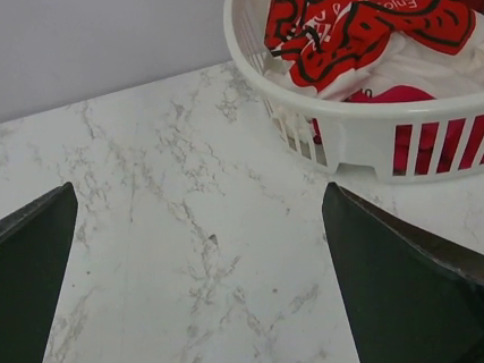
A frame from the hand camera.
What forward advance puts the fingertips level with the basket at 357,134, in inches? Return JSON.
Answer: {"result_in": 7.8}
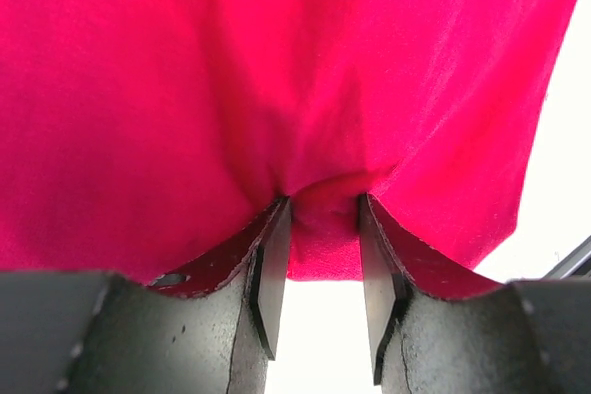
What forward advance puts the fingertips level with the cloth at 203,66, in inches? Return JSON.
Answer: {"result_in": 0.4}
